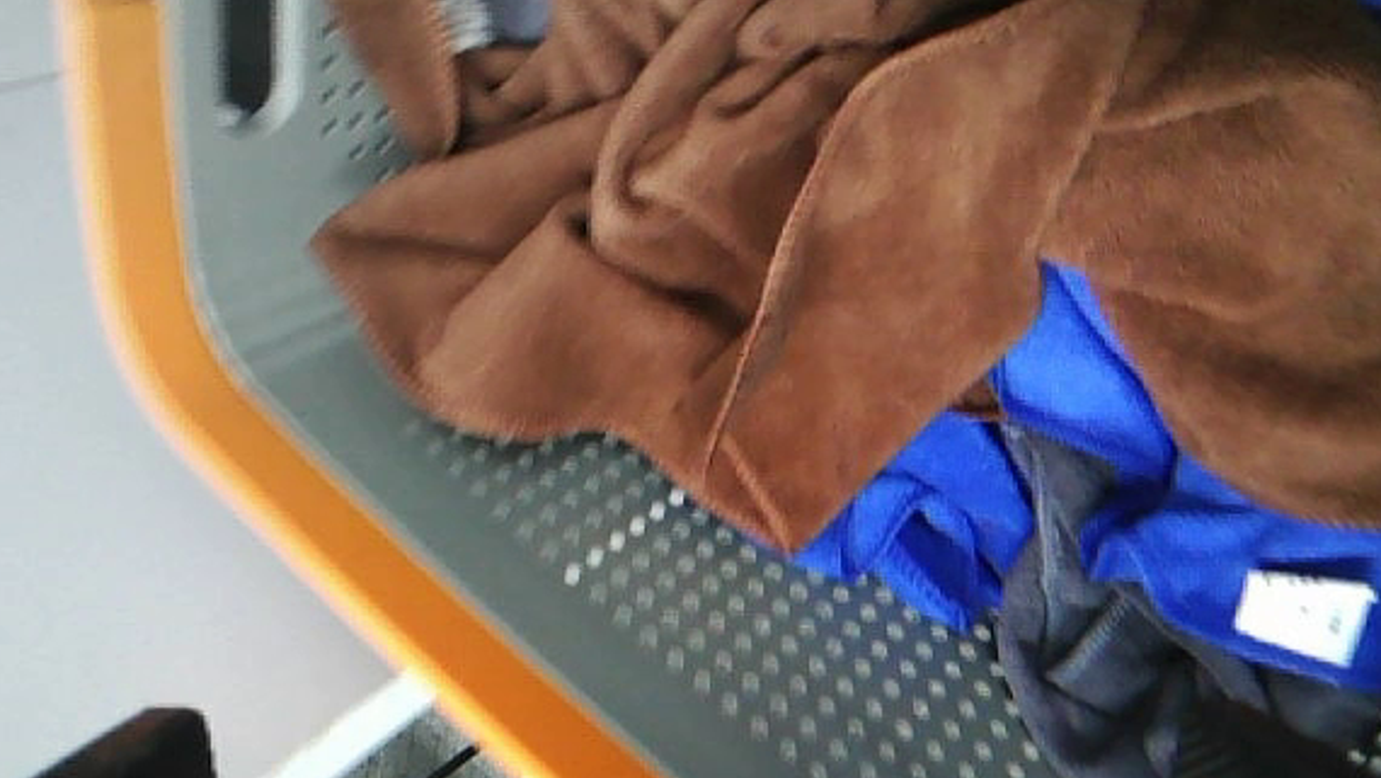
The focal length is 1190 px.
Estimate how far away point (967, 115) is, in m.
0.269
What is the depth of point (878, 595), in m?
0.389
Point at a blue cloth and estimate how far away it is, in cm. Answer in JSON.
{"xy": [1084, 432], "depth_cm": 32.5}
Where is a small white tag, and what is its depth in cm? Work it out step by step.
Location: (1304, 614)
Opposite edges: (1291, 650), (1313, 578)
Size in pixels = √((1313 − 1291)² + (650 − 578)²) = 75 px
Physical size ≈ 1.9 cm
Distance from the camera = focal length × physical size / size in pixels = 1190 × 1.9 / 75 = 30.1 cm
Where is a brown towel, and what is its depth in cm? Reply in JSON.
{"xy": [892, 212], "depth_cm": 29.5}
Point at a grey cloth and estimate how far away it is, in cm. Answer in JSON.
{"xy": [1084, 653], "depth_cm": 34.8}
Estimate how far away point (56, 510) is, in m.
0.429
